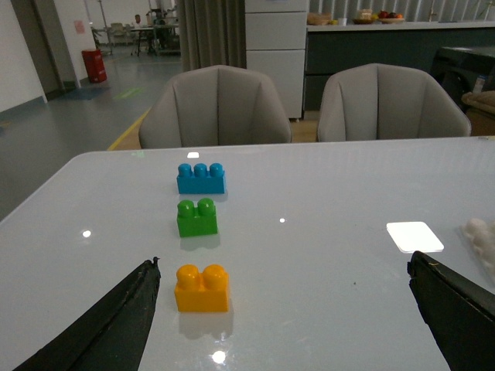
To grasp the yellow block at [202, 288], the gripper must open about 6.5 cm.
The yellow block at [202, 288] lies at roughly 37.3 cm from the camera.
